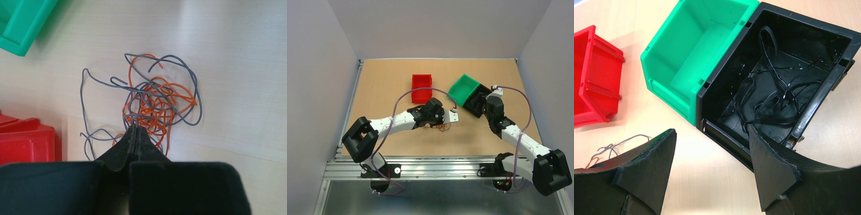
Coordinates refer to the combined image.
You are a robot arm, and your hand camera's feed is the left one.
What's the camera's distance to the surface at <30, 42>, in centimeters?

21.9 cm.

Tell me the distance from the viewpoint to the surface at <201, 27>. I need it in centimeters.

17.9 cm.

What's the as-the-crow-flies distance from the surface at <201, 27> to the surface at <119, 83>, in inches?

4.4 in.

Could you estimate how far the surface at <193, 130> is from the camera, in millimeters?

203 mm.

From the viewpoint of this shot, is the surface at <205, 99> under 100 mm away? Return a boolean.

False

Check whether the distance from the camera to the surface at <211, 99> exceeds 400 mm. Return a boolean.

False

